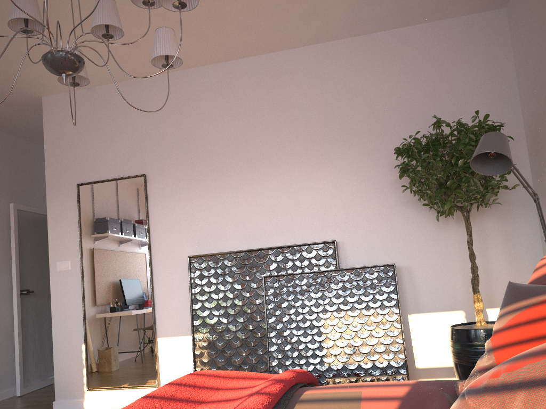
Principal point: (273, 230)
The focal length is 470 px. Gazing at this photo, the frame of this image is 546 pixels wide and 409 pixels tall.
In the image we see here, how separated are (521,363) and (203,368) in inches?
125

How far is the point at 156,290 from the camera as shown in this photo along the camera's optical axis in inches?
162

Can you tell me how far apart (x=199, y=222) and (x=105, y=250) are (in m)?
0.91

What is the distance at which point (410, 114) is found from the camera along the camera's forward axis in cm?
377

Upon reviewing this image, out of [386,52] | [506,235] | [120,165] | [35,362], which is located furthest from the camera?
[35,362]

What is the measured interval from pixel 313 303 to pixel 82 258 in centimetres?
216

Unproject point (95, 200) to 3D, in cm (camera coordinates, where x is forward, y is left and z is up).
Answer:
(429, 161, 27)

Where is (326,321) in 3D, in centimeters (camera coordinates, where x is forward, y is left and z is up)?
(357, -40, -69)

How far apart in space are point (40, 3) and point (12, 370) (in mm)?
3815

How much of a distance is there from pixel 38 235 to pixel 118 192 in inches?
77.0

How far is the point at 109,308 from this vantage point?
4.17 metres

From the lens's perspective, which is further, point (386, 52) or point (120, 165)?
point (120, 165)

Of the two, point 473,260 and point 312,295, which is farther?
point 312,295

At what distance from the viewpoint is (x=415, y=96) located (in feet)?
12.4

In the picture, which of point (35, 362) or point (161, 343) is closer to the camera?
point (161, 343)

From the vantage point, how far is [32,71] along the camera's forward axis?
3987 millimetres

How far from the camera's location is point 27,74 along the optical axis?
403cm

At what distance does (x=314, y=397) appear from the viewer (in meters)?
1.66

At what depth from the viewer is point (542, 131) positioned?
3237mm

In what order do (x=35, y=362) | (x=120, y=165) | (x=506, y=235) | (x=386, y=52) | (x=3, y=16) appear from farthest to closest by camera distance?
(x=35, y=362) > (x=120, y=165) > (x=386, y=52) > (x=506, y=235) > (x=3, y=16)

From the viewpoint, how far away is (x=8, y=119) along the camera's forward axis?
16.3ft

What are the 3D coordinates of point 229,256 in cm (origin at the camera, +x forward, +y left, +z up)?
(391, 36, -22)

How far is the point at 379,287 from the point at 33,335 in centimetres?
398
